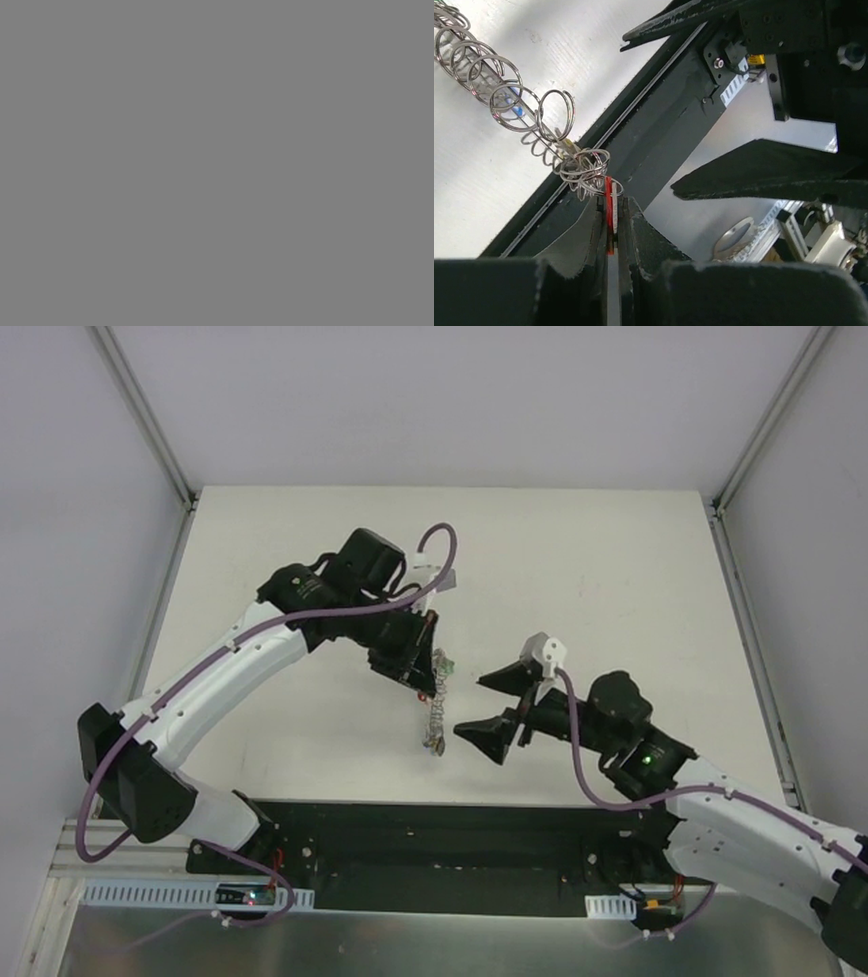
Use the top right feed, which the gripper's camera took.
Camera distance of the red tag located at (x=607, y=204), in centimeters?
approx. 12.2 centimeters
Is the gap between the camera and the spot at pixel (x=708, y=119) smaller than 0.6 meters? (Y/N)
Y
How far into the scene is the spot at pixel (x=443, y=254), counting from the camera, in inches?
approx. 12.2 inches
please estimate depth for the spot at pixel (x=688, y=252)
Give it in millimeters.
approx. 601 millimeters
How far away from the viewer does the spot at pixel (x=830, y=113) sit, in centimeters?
approx. 19.3 centimeters
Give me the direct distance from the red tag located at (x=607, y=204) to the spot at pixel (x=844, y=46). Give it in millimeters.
approx. 142 millimeters
